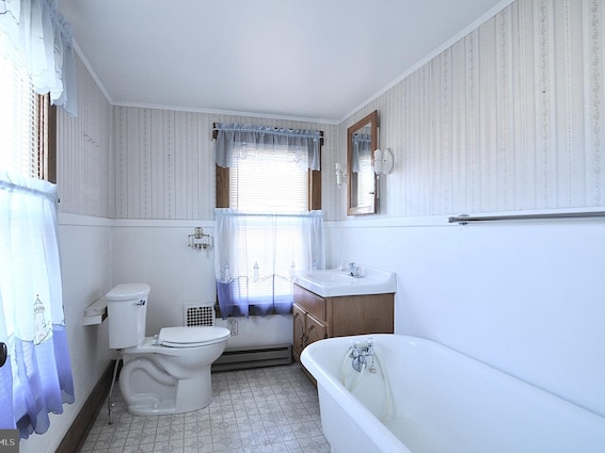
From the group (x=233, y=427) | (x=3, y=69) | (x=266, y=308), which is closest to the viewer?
(x=3, y=69)

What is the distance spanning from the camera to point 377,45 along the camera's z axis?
197cm

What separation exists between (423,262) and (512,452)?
1021 mm

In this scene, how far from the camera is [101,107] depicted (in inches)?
96.3

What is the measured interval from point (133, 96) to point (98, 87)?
0.98 ft

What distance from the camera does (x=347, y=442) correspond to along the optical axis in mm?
1454

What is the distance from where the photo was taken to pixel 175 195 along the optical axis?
2886 mm

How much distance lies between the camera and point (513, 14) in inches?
62.1

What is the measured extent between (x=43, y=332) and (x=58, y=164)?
33.9 inches

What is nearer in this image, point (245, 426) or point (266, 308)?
point (245, 426)

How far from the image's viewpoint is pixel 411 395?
1.89m

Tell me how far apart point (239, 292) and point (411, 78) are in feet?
7.18

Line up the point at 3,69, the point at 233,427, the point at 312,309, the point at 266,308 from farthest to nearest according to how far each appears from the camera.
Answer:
1. the point at 266,308
2. the point at 312,309
3. the point at 233,427
4. the point at 3,69

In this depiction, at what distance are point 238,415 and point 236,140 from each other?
87.0 inches

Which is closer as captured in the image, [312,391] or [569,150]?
[569,150]

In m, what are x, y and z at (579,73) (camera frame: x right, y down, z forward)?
(1.07, -0.59, 1.33)

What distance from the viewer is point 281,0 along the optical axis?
1.55 meters

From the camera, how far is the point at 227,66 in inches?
85.7

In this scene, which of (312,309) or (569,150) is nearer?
(569,150)

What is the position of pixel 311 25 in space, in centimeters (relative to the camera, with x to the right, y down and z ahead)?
(4, -106, 175)

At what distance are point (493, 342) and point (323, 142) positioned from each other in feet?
7.48

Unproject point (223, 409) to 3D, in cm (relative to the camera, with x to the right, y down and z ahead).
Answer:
(-55, 127, 227)

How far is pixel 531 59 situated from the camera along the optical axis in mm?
1504
